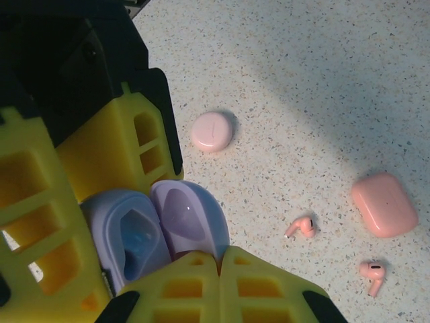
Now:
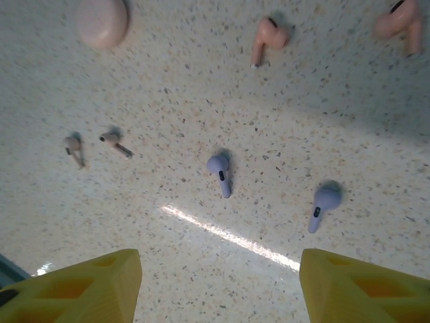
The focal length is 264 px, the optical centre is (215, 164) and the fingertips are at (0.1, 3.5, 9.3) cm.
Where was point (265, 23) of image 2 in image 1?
[307, 220]
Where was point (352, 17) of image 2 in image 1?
[352, 250]
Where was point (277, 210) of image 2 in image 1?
out of view
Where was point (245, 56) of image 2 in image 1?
[284, 224]
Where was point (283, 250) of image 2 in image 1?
out of view
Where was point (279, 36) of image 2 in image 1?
[311, 232]
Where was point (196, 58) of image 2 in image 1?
[254, 201]
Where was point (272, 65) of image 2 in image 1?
[295, 241]
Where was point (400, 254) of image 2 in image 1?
out of view
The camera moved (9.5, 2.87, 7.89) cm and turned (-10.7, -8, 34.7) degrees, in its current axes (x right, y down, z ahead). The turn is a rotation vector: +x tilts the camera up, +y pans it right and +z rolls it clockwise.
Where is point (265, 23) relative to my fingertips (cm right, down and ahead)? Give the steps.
In image 1: (307, 220)
Lens distortion: small
Without the rotation = (307, 220) rotated by (10.7, 8, -34.7) degrees = (350, 98)
Parallax in x = 350 - 265 = 85 px
Pixels from centre = 350 - 215 = 135 px
Depth = (focal length * move right - pixels from centre * move ahead) / parallax = (264 * 9.5 - 135 * 7.89) / 85 = (2508 - 1065.15) / 85 = 1442.85 / 85 = 17.0 cm
Right of the camera = (x - centre x) * depth / focal length = (265 - 215) * 17.0 / 264 = 3.2 cm
Down from the camera = (y - centre y) * depth / focal length = (23 - 164) * 17.0 / 264 = -9.1 cm
From the fingertips = (right, down, depth) - fingertips = (3.2, -9.1, 17.0) - (0.1, 3.5, 9.3) = (3.1, -12.6, 7.7) cm
Is that point where the fingertips would close? no
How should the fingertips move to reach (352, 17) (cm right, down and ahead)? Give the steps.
In image 1: (352, 250)
Lens distortion: small
Without the rotation = (352, 250) rotated by (10.7, 8, -34.7) degrees = (411, 96)
Parallax in y = 96 - 17 = 79 px
Pixels from centre = 96 - 164 = -68 px
Depth = (focal length * move down - pixels from centre * move ahead) / parallax = (264 * 2.87 - (-68) * 7.89) / 79 = (757.68 - (-536.52)) / 79 = 1294.2 / 79 = 16.4 cm
Right of the camera ≈ 8.6 cm
Down from the camera ≈ -9.2 cm
From the fingertips = (right, down, depth) - fingertips = (8.6, -9.2, 16.4) - (0.1, 3.5, 9.3) = (8.5, -12.7, 7.1) cm
Is that point where the fingertips would close? no
